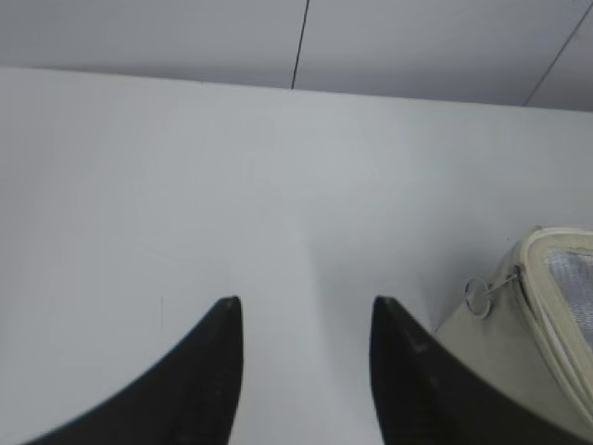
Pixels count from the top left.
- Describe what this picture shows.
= Two dark, blurry gripper fingers reach over a plain pale grey surface, with part of a beige item at the right.
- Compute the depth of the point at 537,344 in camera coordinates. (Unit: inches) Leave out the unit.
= 10.7
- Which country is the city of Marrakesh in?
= Marrakesh is in Morocco.
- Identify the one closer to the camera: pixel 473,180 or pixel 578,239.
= pixel 578,239
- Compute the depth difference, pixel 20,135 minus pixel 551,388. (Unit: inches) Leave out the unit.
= 8.3
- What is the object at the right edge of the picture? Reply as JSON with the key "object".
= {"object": "beige container or case with a rounded rim and a small loop on its side"}
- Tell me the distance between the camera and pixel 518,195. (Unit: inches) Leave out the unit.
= 21.4
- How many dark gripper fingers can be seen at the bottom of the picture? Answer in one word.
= Two
